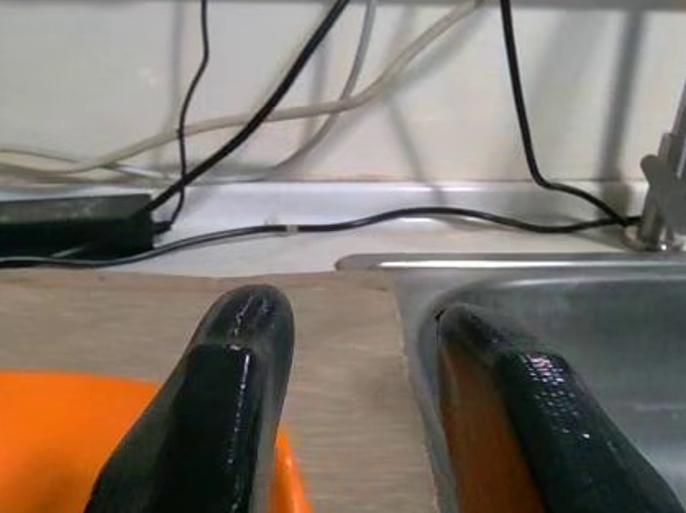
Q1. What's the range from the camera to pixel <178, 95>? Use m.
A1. Approximately 0.498 m.

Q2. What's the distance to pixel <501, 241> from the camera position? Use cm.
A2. That's 54.5 cm.

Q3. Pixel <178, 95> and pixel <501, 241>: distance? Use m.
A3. The distance is about 0.279 m.

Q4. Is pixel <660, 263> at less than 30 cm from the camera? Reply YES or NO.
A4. NO.

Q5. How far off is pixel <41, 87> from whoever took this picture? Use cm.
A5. The depth is 48.5 cm.

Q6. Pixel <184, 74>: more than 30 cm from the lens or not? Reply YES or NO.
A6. YES.

